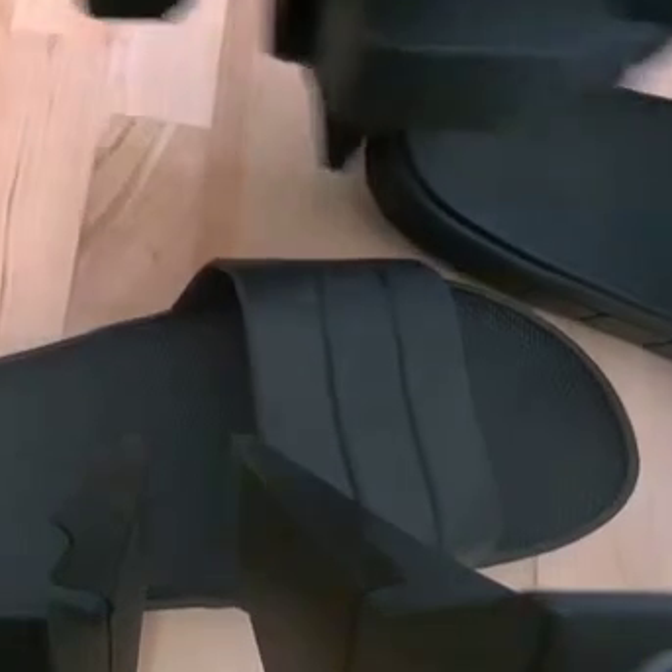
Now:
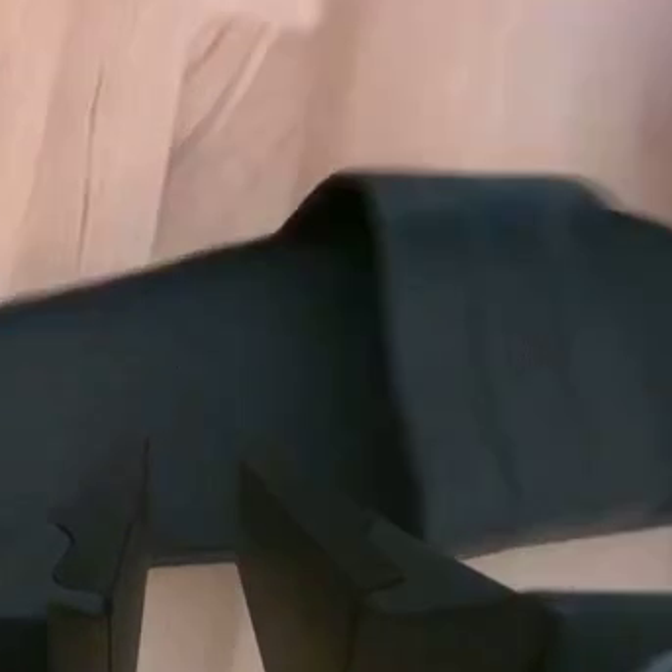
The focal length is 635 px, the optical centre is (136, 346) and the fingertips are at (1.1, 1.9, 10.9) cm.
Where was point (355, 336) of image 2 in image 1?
[233, 399]
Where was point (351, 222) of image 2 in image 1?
[228, 302]
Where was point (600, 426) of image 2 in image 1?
[442, 474]
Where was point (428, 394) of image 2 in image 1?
[289, 449]
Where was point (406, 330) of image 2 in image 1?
[268, 394]
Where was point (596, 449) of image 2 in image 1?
[440, 495]
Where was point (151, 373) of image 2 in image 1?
[58, 441]
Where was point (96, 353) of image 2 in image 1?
[9, 424]
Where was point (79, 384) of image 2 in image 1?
out of view
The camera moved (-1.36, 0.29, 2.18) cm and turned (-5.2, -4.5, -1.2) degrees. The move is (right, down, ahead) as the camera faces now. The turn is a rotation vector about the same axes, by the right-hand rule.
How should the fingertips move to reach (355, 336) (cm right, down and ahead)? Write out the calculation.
Match in image 1: (233, 399)
Lens distortion: small
Without the rotation = (233, 399) rotated by (5.2, 4.5, 1.2) degrees = (284, 344)
Disparity in x = 284 - 355 = -71 px
Pixels from centre = 284 - 136 = 148 px
Depth = (focal length · move right - pixels from centre · move ahead) / disparity = (635 · (-1.36) - 148 · 2.18) / (-71) = (-863.6 - 322.64) / (-71) = -1186.24 / (-71) = 16.7 cm
Right of the camera = (x - centre x) · depth / focal length = (355 - 136) · 16.7 / 635 = 5.8 cm
Down from the camera = (y - centre y) · depth / focal length = (336 - 346) · 16.7 / 635 = -0.3 cm
Offset = (right, down, depth) - fingertips = (5.8, -0.3, 16.7) - (1.1, 1.9, 10.9) = (4.7, -2.2, 5.8) cm
Would closing now pinch that exact spot? no
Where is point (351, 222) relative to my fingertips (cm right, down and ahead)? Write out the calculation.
Match in image 1: (228, 302)
Lens distortion: small
Without the rotation = (228, 302) rotated by (5.2, 4.5, 1.2) degrees = (282, 245)
Disparity in x = 282 - 351 = -69 px
Pixels from centre = 282 - 136 = 146 px
Depth = (focal length · move right - pixels from centre · move ahead) / disparity = (635 · (-1.36) - 146 · 2.18) / (-69) = (-863.6 - 318.28) / (-69) = -1181.88 / (-69) = 17.1 cm
Right of the camera = (x - centre x) · depth / focal length = (351 - 136) · 17.1 / 635 = 5.8 cm
Down from the camera = (y - centre y) · depth / focal length = (222 - 346) · 17.1 / 635 = -3.3 cm
Offset = (right, down, depth) - fingertips = (5.8, -3.3, 17.1) - (1.1, 1.9, 10.9) = (4.7, -5.2, 6.2) cm
Would closing now pinch that exact spot? no
